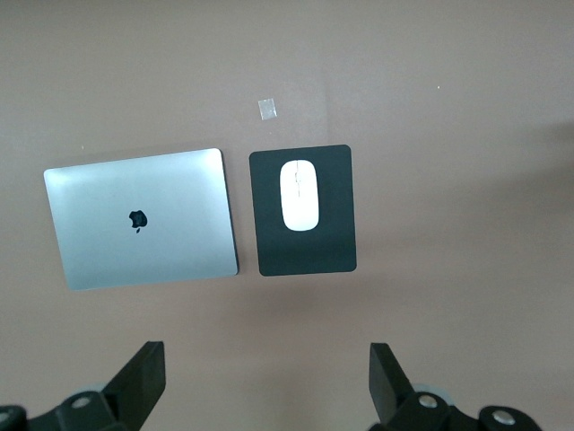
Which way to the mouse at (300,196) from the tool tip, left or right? right
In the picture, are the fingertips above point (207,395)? yes
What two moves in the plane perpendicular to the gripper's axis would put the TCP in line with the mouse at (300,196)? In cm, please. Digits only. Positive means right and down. 2.6, -6.4
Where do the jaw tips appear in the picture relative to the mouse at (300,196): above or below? below
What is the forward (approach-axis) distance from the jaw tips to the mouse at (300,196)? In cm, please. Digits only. 40.8
